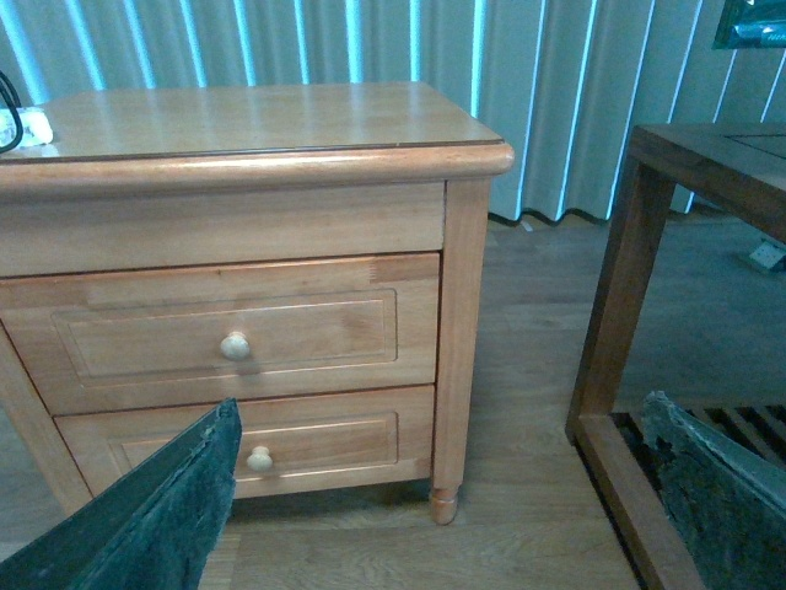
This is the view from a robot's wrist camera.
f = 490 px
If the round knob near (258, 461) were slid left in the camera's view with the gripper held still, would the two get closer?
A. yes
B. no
B
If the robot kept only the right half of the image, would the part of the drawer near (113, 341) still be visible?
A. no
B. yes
A
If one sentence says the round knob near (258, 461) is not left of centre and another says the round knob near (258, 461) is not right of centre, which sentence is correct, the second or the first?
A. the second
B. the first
A
